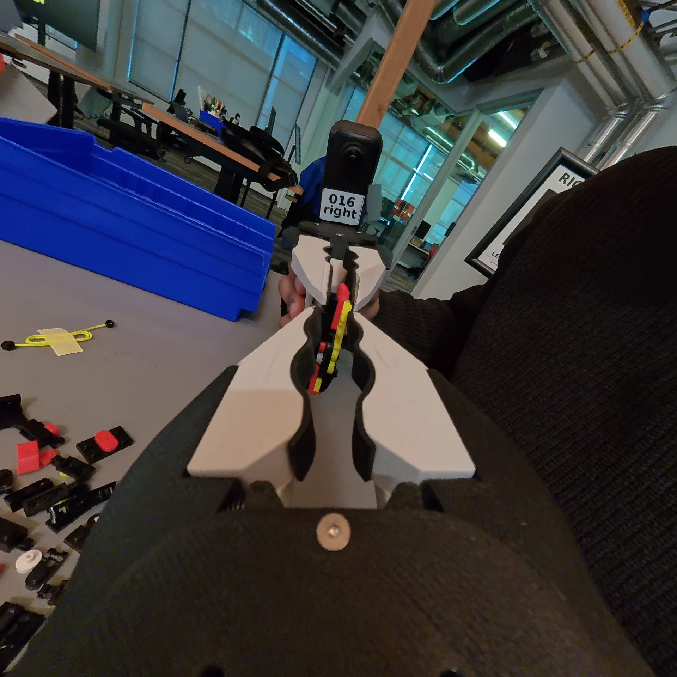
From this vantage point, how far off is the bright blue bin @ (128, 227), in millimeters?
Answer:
292 mm.
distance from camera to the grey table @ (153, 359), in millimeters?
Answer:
Its depth is about 259 mm.
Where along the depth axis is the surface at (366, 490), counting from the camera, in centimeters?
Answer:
25.0 cm, roughly.
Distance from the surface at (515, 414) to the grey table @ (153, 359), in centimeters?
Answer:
Approximately 31.9 cm.
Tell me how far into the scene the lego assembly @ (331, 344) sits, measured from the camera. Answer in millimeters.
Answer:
Depth: 152 mm.
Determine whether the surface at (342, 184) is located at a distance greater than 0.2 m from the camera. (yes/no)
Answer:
Yes
